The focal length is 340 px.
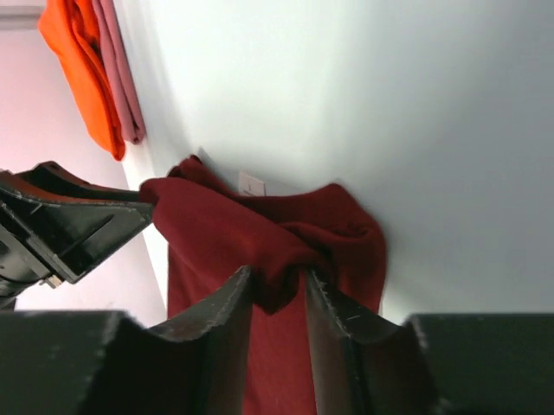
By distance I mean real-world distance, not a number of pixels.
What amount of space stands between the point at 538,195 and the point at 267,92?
132 millimetres

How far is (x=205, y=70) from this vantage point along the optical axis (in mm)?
233

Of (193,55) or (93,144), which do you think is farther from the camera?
(93,144)

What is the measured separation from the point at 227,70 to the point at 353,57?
0.107m

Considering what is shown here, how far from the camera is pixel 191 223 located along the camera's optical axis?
20.6cm

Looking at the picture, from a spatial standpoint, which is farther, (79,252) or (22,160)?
(22,160)

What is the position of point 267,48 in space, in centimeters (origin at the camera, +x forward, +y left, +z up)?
(16.7, 0.7, 8.0)

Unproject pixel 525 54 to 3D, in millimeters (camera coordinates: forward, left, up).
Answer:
(82, -60, 38)

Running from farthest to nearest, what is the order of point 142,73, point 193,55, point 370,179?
point 142,73 > point 193,55 > point 370,179

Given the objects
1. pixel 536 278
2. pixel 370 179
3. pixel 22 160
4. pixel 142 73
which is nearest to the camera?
pixel 536 278

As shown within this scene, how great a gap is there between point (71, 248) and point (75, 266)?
0.016 m

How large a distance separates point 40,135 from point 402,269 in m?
0.719

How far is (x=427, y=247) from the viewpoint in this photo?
0.426ft

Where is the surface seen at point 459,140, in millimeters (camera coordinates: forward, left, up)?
(104, -55, 21)

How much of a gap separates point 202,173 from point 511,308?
232 millimetres

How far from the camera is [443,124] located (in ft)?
0.348

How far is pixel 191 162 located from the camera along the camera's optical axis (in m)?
0.294

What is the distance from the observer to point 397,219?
13.7 cm

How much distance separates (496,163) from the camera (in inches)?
3.83

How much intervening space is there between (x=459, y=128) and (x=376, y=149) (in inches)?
1.38

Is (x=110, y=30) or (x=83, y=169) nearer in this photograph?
(x=110, y=30)

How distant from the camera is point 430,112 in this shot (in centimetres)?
10.8

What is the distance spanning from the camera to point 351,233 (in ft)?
0.490
